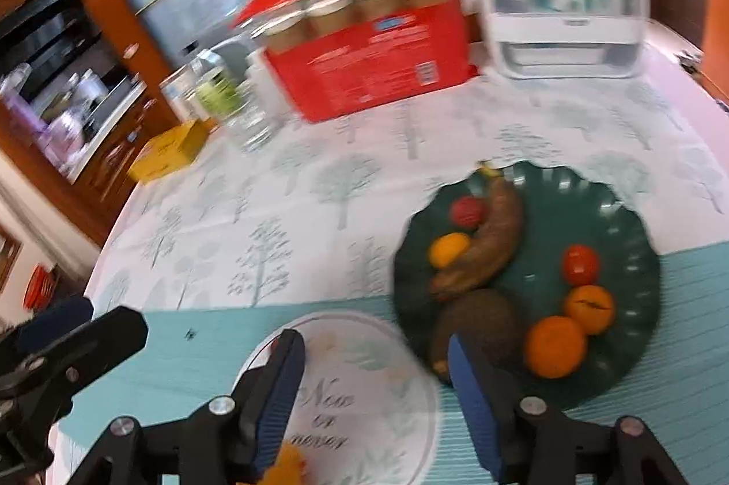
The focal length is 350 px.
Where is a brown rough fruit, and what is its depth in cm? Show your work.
Location: (484, 318)
Endpoints: (429, 348), (519, 314)
Size in pixels = √((519 - 429)² + (348 - 314)²) = 96 px
True size ≈ 6.7 cm
Depth = focal length × true size / size in pixels = 350 × 6.7 / 96 = 24.4 cm
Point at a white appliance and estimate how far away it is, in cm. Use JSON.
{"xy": [584, 17], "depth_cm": 33.1}
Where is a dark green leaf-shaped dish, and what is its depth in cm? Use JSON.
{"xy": [568, 209], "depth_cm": 30.2}
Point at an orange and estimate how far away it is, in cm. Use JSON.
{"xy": [555, 342], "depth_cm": 21.7}
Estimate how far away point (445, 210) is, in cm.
33.6
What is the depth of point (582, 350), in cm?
20.9
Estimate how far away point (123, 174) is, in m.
1.307
